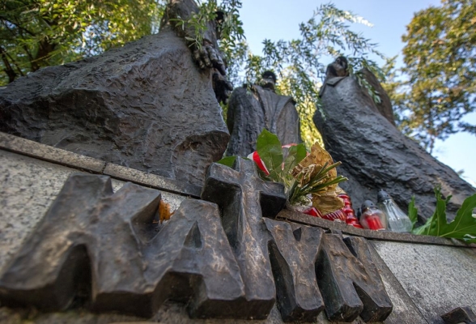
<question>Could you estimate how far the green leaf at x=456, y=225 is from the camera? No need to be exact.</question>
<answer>The green leaf at x=456, y=225 sits about 1.5 meters away.</answer>
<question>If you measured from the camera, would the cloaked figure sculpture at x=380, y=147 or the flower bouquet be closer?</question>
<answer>The flower bouquet, it seems.</answer>
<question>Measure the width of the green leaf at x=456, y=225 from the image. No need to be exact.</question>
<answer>roughly 0.3 meters</answer>
